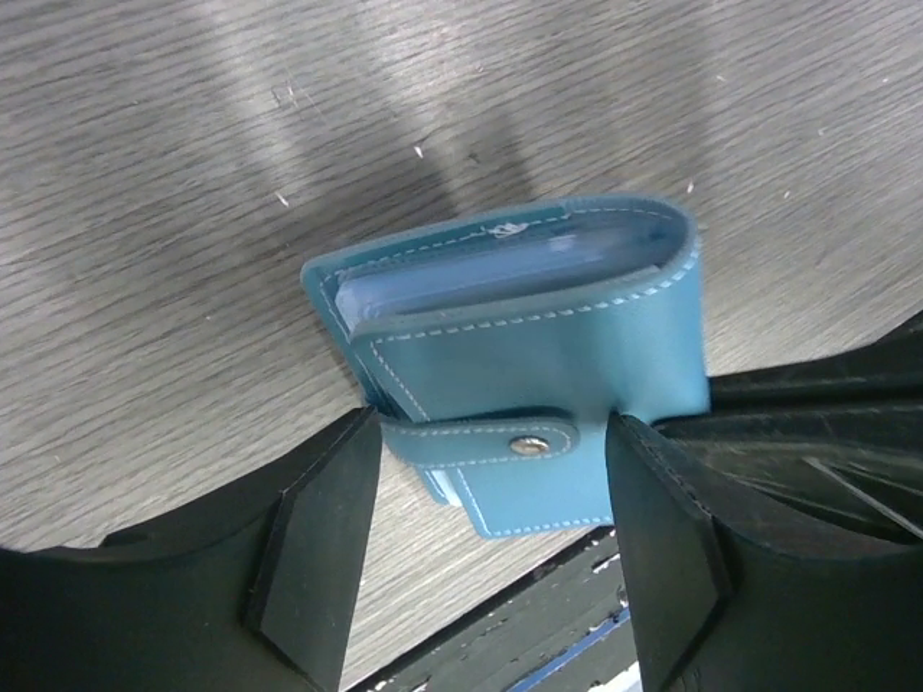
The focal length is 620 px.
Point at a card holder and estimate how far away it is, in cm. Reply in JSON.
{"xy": [512, 316], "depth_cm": 11.9}
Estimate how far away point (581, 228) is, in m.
0.124
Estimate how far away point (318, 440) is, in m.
0.119
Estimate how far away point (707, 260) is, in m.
0.222
